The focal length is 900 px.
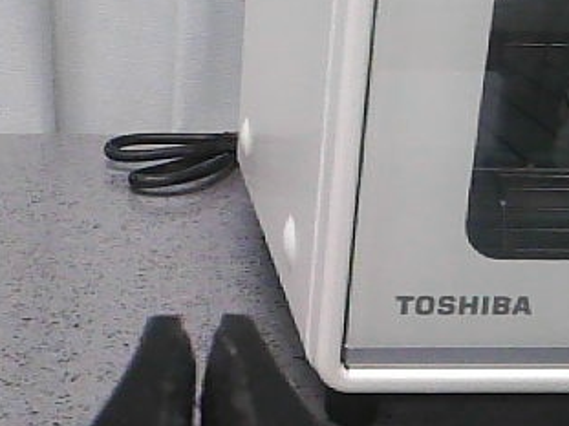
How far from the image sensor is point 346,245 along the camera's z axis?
0.890 feet

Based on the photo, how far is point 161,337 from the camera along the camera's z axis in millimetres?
105

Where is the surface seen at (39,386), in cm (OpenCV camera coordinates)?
(-9.0, 6.4, 33.2)

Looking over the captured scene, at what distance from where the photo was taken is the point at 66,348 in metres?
0.36

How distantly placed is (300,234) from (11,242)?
0.20 meters

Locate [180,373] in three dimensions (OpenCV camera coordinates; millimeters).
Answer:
(-11, 17, 96)

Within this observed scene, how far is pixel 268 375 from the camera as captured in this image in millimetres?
96

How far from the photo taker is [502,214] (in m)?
0.27

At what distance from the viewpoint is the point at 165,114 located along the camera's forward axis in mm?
642

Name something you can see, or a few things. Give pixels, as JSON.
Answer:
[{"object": "black cable", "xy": [174, 159]}]

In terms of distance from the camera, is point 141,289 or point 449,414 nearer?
point 449,414

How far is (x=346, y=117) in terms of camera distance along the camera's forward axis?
25.3cm

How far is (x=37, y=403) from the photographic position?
323mm

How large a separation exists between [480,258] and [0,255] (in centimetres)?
24.8

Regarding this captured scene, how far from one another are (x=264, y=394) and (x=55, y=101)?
56.6cm

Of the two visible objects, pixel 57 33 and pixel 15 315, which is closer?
pixel 15 315

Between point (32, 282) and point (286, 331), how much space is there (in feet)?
0.39

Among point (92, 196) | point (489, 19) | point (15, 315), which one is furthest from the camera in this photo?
point (92, 196)
